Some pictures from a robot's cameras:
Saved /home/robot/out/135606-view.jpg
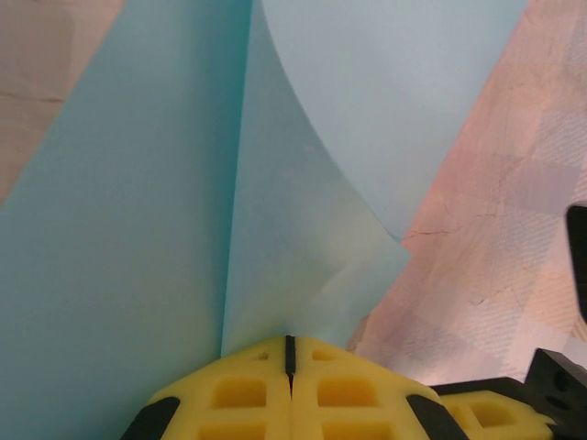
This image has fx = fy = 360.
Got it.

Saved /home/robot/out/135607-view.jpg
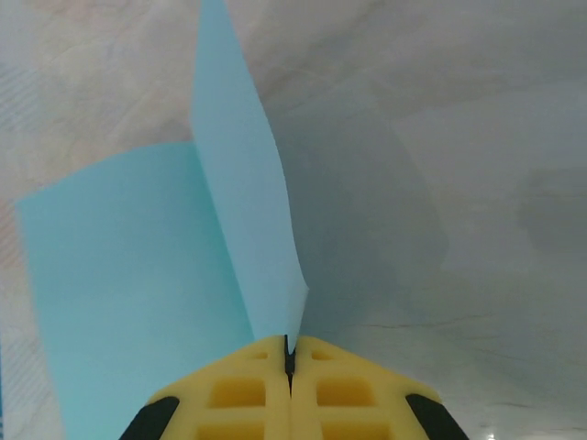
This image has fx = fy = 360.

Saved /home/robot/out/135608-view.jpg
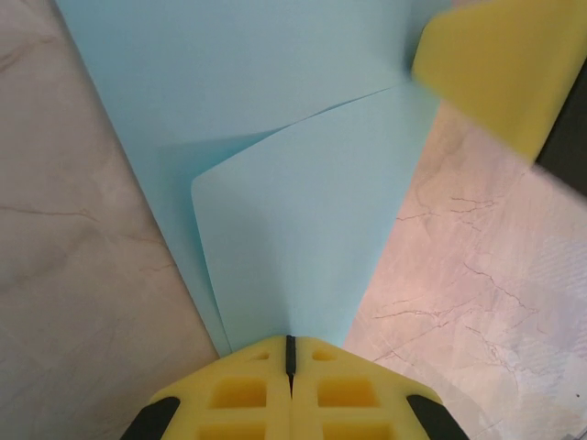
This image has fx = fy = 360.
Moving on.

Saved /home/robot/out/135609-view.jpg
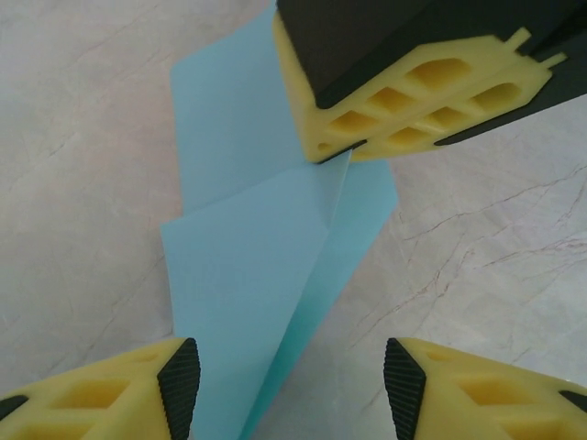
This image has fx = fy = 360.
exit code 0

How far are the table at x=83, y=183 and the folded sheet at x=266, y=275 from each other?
9.9 centimeters.
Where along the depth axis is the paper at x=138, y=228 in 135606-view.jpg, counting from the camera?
6.0 centimeters.
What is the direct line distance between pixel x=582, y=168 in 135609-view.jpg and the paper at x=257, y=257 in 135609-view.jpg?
15.6 centimeters.
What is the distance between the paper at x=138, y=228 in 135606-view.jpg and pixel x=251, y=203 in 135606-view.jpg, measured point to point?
2.3 centimeters.
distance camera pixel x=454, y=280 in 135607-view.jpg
11.2 centimeters.
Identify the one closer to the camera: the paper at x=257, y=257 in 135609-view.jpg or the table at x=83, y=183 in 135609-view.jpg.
The paper.
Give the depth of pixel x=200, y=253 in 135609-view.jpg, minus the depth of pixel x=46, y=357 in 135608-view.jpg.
8.8 centimeters.
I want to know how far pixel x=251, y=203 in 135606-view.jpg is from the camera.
7.5 centimeters.
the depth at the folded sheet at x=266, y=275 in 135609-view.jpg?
13.8 centimeters.
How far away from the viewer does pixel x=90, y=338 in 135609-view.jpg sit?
13.9 centimeters.
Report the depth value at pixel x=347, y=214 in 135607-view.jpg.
13.4 centimeters.
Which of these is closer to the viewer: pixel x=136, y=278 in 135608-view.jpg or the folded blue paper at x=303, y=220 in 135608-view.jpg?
Pixel x=136, y=278 in 135608-view.jpg.
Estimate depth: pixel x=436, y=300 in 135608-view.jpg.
13.4 centimeters.
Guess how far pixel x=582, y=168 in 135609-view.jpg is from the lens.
16.6 centimeters.
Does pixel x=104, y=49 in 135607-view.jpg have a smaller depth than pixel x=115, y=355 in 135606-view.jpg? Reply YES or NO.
NO.
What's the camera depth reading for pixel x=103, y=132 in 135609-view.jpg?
17.7 centimeters.
